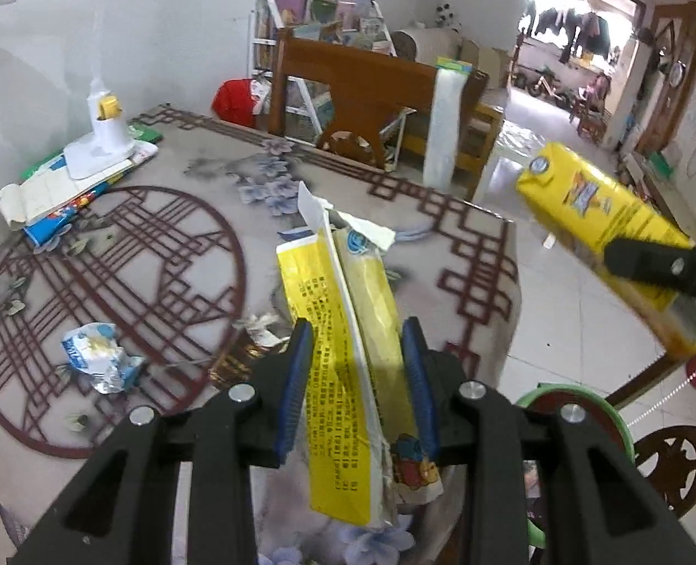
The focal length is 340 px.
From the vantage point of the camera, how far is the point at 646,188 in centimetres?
196.5

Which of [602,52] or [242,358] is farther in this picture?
[602,52]

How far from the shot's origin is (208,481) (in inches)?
2.10

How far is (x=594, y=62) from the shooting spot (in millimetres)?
3278

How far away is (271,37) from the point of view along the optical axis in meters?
0.85

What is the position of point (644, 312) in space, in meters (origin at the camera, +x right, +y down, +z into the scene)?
(0.142, 0.020, 0.118)

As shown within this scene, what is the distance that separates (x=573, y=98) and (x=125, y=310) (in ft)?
19.16

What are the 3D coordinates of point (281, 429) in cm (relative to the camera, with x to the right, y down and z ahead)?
(-1.5, 3.4, 7.3)

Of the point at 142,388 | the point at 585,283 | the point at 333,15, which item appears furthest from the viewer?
the point at 585,283

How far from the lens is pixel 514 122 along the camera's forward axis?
3.10m

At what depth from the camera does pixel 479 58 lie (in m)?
2.35

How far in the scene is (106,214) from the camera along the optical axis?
0.42 meters

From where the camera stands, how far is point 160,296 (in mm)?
346

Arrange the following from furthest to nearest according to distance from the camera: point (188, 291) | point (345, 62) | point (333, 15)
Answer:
point (333, 15)
point (345, 62)
point (188, 291)

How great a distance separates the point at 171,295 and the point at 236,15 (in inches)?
36.85

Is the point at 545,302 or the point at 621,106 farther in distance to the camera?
the point at 621,106

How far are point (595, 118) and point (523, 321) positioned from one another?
3.92m

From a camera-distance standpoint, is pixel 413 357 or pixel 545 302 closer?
pixel 413 357

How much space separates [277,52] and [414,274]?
1.695ft

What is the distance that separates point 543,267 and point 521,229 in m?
0.31

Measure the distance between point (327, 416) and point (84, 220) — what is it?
0.51m

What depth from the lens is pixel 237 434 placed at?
0.226 feet

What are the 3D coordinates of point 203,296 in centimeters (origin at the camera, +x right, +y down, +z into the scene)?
(-16.0, 1.9, 35.5)
